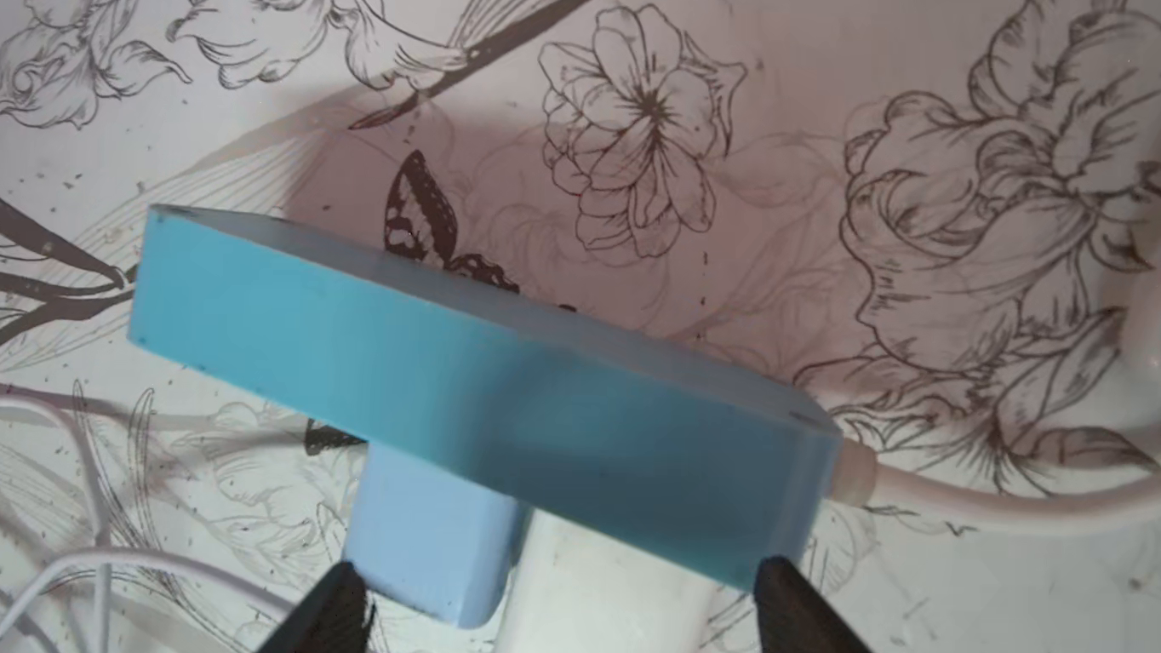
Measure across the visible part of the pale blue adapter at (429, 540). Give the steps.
Physical size ≈ 4.3 cm
Edge pixels: (352, 508), (508, 573)
Size in the image = √((508 − 352)² + (573 − 508)²) = 169 px
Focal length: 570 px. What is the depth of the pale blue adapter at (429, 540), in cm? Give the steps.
Depth = focal length × physical size ÷ size in the image = 570 × 4.3 ÷ 169 = 14.5 cm
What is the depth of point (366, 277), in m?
0.12
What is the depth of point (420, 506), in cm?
14.4
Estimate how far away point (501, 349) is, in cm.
11.5
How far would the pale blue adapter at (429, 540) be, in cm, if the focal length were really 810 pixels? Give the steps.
Depth = focal length × physical size ÷ size in the image = 810 × 4.3 ÷ 169 = 20.6 cm
